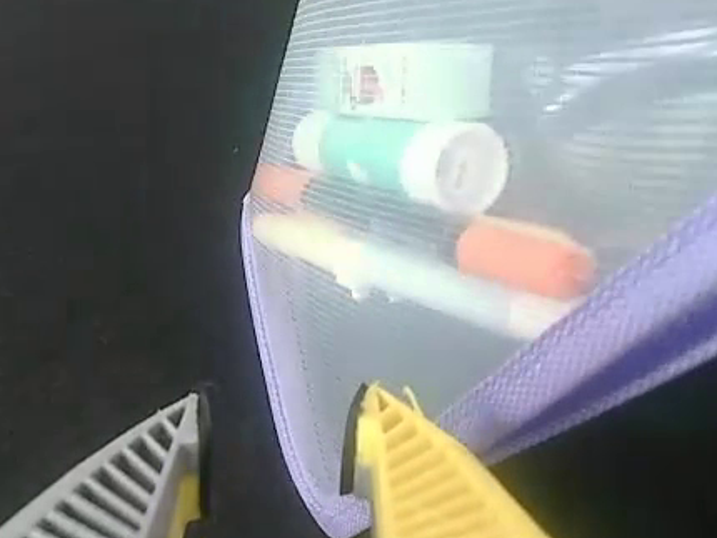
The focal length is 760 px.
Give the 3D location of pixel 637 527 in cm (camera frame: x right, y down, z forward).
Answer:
(7.1, 6.6, 19.9)

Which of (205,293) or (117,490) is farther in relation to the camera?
(205,293)

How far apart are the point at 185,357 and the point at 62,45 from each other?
0.688 ft

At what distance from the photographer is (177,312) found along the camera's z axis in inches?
10.91

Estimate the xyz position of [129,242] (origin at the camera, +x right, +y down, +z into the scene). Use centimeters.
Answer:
(-9.3, -1.1, 30.3)

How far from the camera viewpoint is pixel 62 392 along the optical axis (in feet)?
0.900

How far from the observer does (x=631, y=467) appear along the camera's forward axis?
207mm

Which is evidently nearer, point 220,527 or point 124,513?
point 124,513

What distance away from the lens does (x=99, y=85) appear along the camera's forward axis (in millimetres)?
359

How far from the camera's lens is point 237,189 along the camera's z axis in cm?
29.9

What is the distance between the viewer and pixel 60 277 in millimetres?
304

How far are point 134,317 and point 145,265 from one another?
0.023 meters

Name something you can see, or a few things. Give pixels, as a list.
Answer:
- orange-capped marker (522, 252)
- pale pen-like stick (392, 277)
- green band (394, 155)

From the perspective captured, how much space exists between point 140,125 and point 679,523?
0.259m

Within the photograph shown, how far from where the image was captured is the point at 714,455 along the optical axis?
0.204 metres

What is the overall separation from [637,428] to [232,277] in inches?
5.65

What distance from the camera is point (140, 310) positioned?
283 millimetres

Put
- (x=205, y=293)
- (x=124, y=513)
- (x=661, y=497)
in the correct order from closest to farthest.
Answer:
(x=124, y=513)
(x=661, y=497)
(x=205, y=293)
